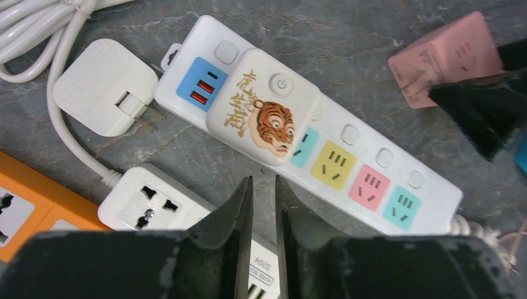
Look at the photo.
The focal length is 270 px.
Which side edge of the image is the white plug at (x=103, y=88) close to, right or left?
Left

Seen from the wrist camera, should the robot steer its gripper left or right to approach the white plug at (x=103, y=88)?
Left

